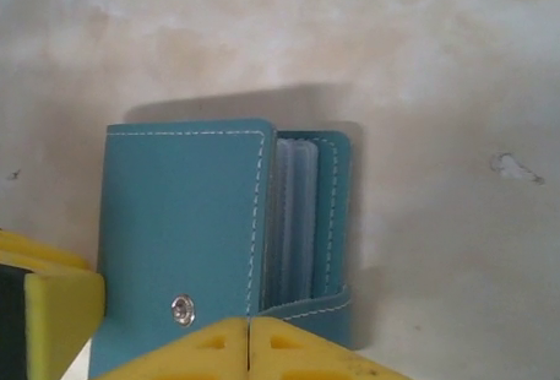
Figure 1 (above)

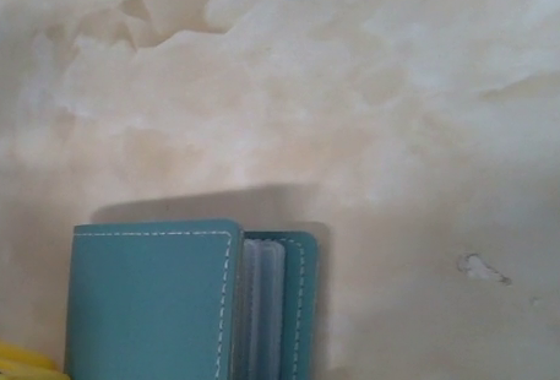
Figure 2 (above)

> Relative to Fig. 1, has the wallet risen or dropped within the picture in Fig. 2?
dropped
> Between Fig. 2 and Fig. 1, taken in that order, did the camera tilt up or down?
down
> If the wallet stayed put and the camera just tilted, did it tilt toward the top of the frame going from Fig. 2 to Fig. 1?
no
